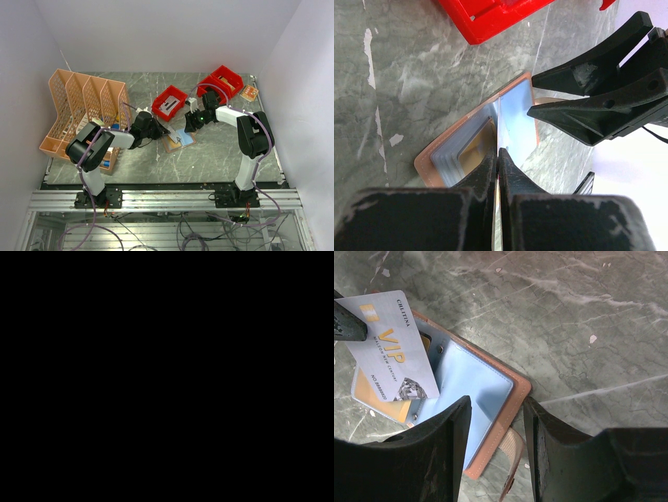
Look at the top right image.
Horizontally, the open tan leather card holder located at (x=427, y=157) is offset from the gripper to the left.
